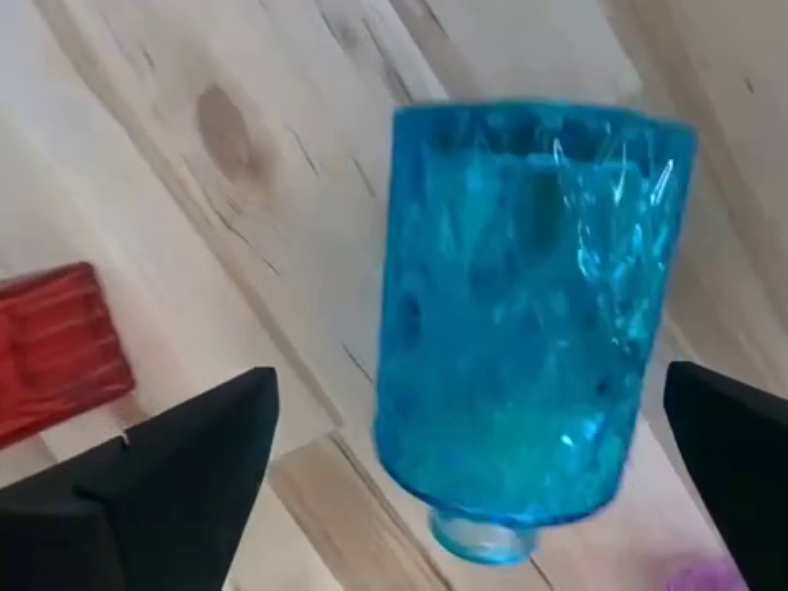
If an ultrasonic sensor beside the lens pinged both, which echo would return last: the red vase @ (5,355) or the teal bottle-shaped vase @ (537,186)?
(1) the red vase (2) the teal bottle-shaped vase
(1) the red vase
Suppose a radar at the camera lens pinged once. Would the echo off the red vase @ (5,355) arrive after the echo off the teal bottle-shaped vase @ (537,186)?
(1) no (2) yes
(2) yes
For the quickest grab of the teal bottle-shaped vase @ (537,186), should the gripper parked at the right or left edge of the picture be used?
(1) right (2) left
(1) right
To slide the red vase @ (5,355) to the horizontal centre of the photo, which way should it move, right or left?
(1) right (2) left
(1) right
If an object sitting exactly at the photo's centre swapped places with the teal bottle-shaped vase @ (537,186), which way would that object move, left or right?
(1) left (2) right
(2) right
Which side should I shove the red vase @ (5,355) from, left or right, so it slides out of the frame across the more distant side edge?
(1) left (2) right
(1) left
